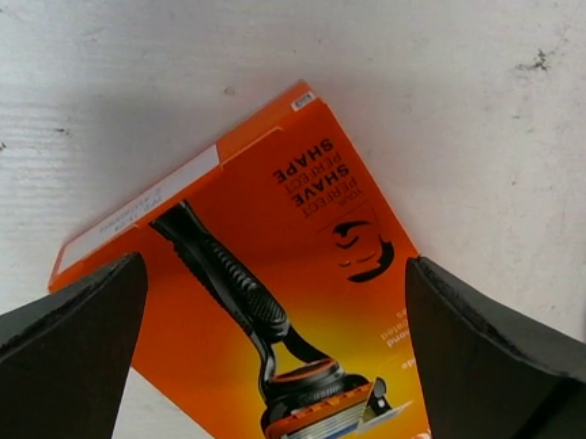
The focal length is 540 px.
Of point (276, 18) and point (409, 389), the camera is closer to point (276, 18).
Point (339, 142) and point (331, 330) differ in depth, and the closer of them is point (339, 142).
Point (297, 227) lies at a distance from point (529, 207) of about 10 cm.
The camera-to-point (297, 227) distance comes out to 17 cm.
